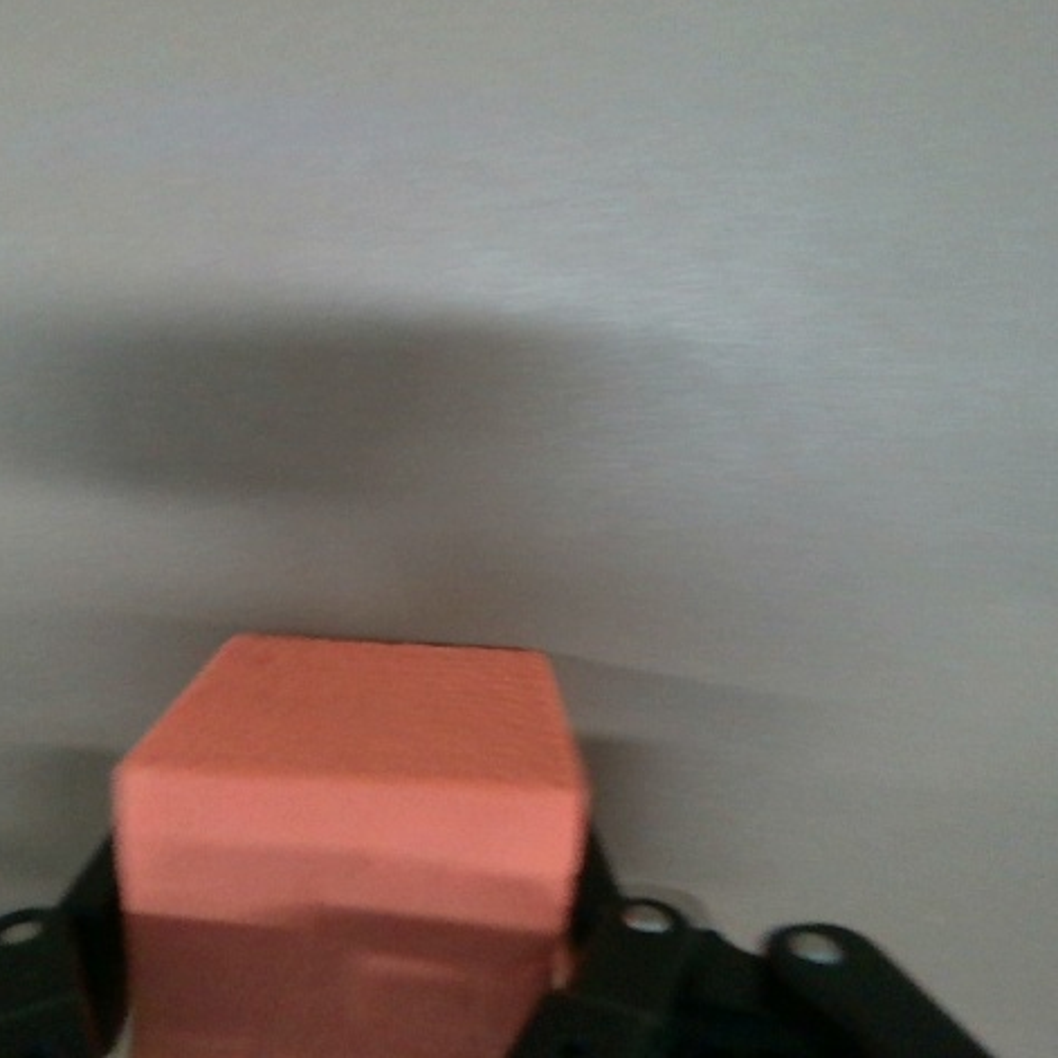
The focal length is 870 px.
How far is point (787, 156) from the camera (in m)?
0.147
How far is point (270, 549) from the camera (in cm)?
16.4
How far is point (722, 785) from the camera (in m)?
0.166
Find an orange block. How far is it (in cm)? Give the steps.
Location: (353, 816)
Edges: (117, 846), (580, 846)
Apparent size = 580 − 117 = 463 px
True size ≈ 6.2 cm
Distance = focal length × true size ÷ apparent size = 870 × 6.2 ÷ 463 = 11.7 cm
